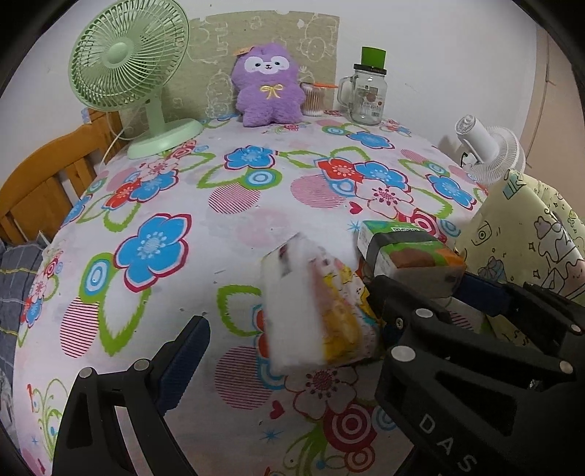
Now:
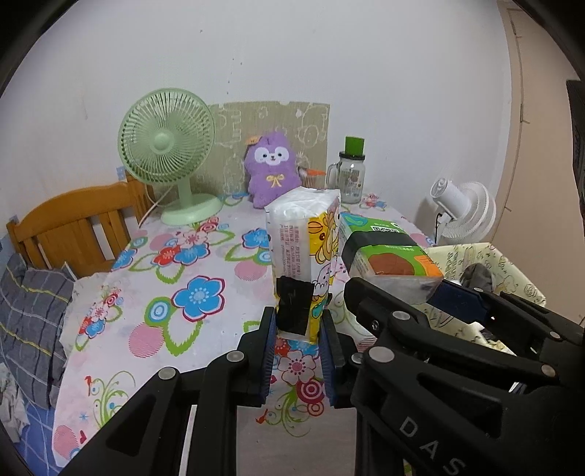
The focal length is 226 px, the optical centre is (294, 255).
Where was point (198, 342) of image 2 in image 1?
[142, 330]
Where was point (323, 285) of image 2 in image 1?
moved
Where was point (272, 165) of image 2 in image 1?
[268, 74]
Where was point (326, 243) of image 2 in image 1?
moved
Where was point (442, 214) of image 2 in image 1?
[468, 155]
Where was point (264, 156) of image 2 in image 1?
[257, 65]
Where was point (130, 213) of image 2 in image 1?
[99, 158]
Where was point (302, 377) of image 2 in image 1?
[334, 402]
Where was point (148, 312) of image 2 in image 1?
[85, 281]
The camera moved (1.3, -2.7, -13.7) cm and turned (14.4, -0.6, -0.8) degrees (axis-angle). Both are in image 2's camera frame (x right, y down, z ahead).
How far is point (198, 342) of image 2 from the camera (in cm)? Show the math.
Same point in image 1: (142, 330)
Lens distortion: too large to triangulate
Depth ≈ 24.5 cm
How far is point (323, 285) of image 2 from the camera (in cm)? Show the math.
Same point in image 1: it moved, so can't triangulate
Depth ≈ 10.0 cm
